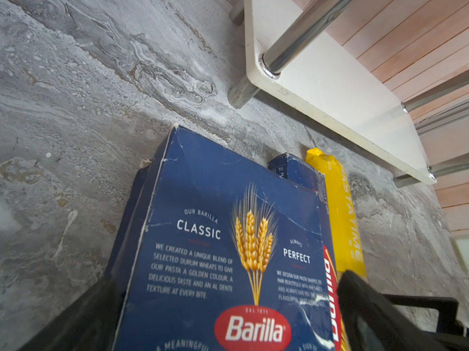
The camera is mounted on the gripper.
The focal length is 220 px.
- Find the left/right offset of the outer yellow bag at x=346, y=241 relative to the tips of the gripper.
- It's 14.6 cm right.
- Along the line the hand is pointing, how far ahead of the fingertips does the outer yellow bag at x=346, y=241 lie?
- That'd be 13.6 cm.
- how far forward along the approach axis is the wide Barilla box at x=219, y=255 relative to the finger tips
- Around 2.8 cm forward.
- How far across, left or right, is the wide Barilla box at x=219, y=255 from the jaws?
- It's 0.3 cm left.
